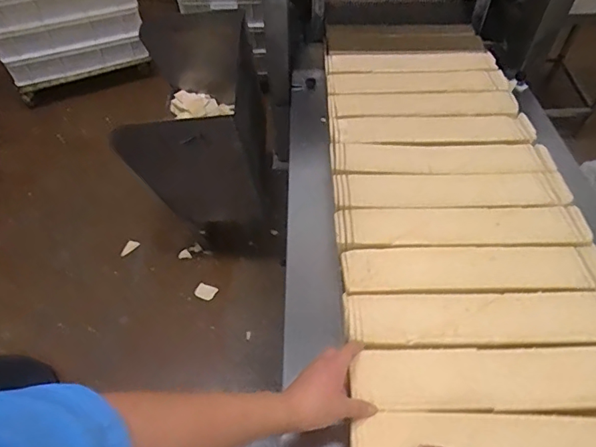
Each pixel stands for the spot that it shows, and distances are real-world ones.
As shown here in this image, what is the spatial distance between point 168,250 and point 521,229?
145.5 centimetres

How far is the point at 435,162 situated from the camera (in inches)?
33.30

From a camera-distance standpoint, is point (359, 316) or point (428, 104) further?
point (428, 104)

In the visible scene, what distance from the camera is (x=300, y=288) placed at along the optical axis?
27.45 inches

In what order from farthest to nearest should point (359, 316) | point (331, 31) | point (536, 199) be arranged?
point (331, 31)
point (536, 199)
point (359, 316)

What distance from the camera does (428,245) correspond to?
2.349 feet

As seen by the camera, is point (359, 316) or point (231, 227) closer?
point (359, 316)

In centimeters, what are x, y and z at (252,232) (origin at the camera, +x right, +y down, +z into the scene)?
(-18.3, 3.6, 189.2)

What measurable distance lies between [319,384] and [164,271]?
4.846 feet

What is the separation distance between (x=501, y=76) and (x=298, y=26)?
2.035 ft

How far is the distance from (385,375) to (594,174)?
1.99 m

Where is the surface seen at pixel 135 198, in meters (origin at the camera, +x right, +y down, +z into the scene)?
(-0.665, -0.102, 1.935)

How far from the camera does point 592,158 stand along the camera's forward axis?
2145 mm

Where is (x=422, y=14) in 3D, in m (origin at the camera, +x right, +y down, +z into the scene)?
(0.318, -0.533, 1.209)

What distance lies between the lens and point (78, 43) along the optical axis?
89.58 inches

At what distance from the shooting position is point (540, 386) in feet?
1.86

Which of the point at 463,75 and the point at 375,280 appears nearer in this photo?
the point at 375,280

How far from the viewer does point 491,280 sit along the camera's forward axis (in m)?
0.67

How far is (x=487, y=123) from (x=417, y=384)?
0.58 m

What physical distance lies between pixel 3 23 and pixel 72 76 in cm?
34.5

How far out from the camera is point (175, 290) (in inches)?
72.39

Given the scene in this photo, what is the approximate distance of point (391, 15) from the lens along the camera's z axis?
3.996 ft

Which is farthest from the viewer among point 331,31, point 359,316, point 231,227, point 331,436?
point 231,227
